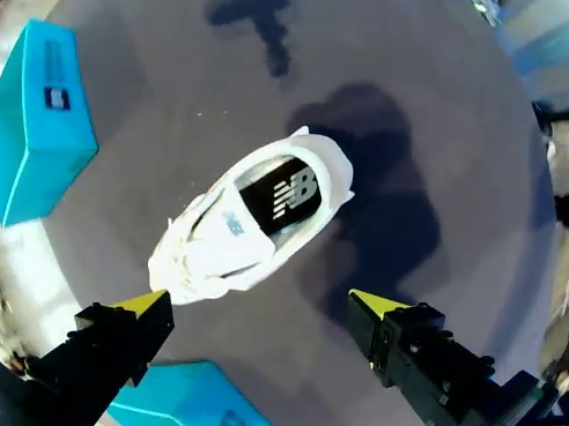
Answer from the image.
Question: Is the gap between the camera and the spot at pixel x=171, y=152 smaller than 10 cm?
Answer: no

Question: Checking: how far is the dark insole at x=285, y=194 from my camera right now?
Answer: The dark insole at x=285, y=194 is at a depth of 24.0 cm.

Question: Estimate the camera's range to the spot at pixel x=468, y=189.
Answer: The distance from the camera to the spot at pixel x=468, y=189 is 24.3 cm.

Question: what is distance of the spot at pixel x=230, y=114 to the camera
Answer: The camera sees the spot at pixel x=230, y=114 at a depth of 27.1 cm.

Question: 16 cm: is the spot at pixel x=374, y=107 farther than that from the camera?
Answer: yes

